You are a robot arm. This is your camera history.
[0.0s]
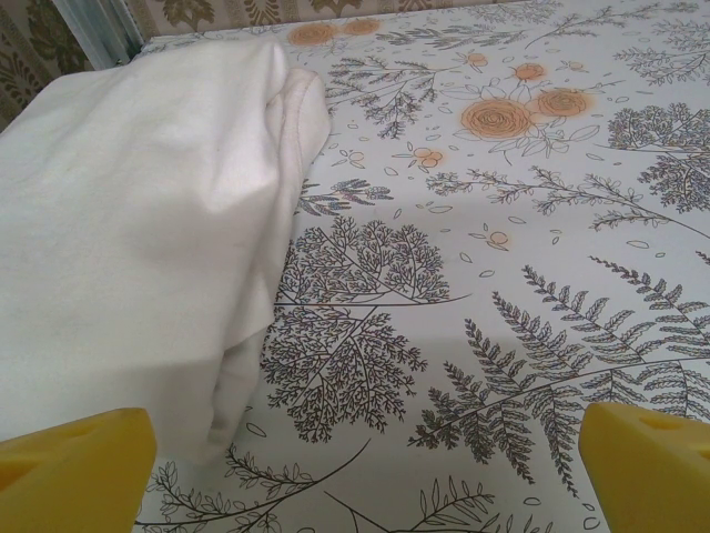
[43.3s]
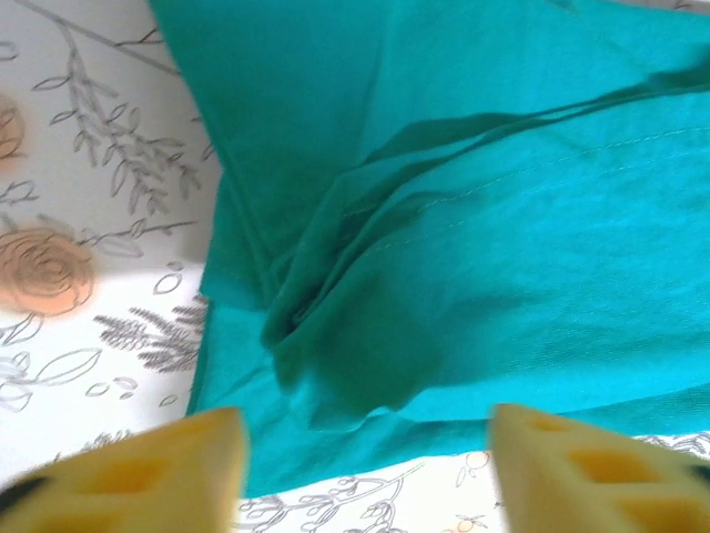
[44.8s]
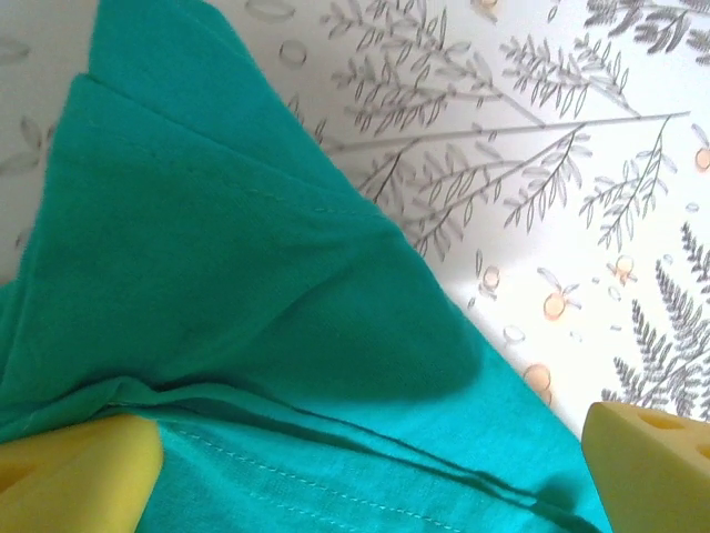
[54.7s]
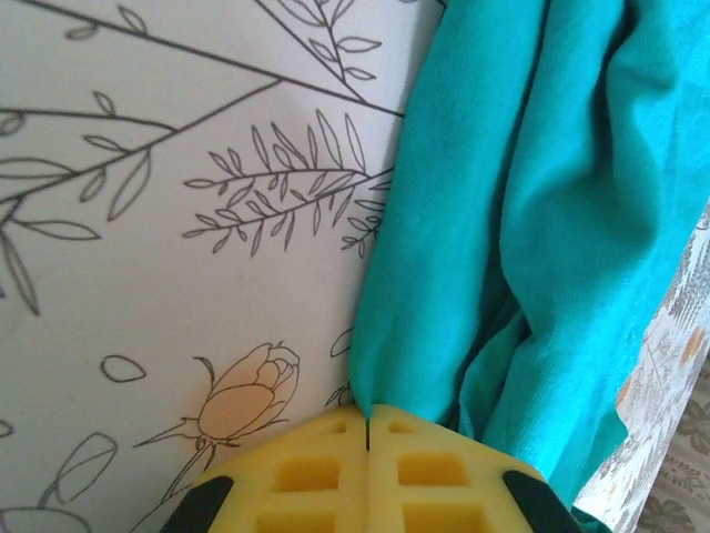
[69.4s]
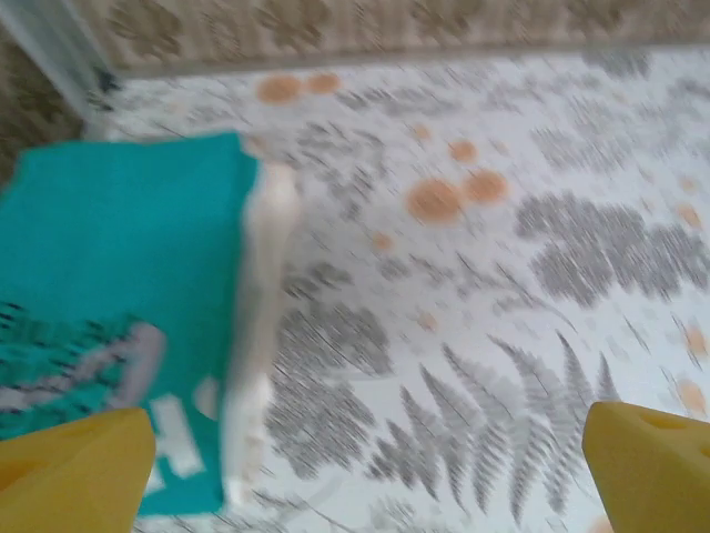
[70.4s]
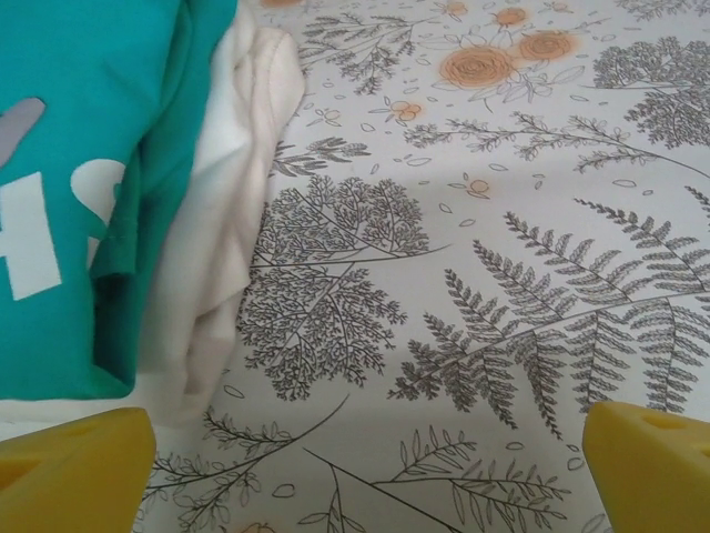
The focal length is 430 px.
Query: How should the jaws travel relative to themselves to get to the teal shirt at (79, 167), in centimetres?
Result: Left 7.2 centimeters / up 4.8 centimeters / forward 3.8 centimeters.
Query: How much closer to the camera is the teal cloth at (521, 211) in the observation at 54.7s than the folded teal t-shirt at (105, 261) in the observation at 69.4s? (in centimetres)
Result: 12.9 centimeters.
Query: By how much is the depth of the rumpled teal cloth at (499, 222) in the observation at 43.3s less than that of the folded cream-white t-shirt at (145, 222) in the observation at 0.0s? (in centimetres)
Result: 3.2 centimeters.
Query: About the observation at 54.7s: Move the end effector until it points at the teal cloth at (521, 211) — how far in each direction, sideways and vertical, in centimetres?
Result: Right 3.3 centimeters / up 4.2 centimeters.
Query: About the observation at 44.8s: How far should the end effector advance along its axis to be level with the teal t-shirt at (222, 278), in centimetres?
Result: 1.5 centimeters.
